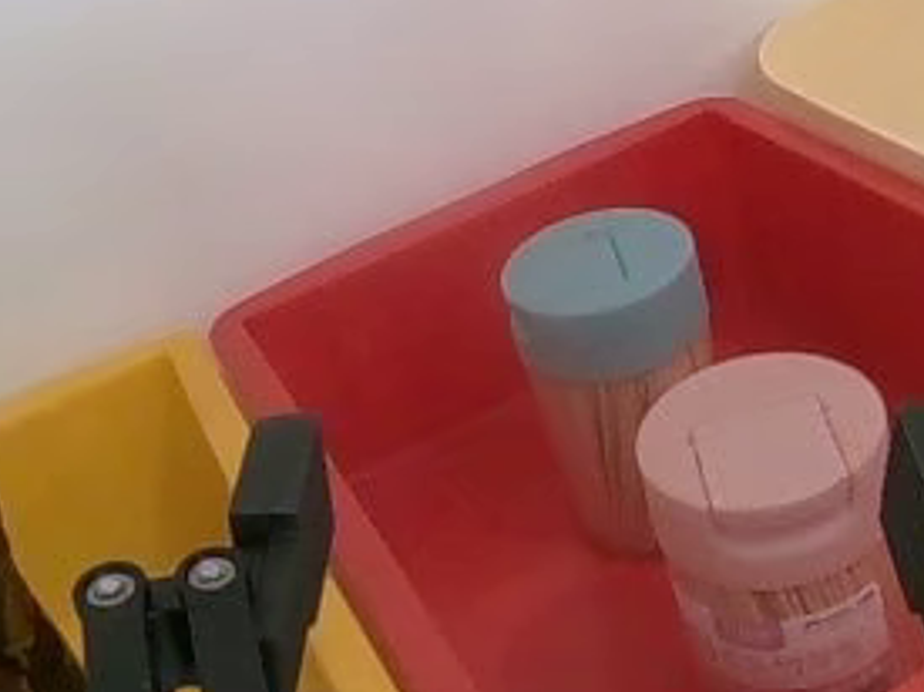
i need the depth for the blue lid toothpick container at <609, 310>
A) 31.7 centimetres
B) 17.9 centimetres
A) 31.7 centimetres

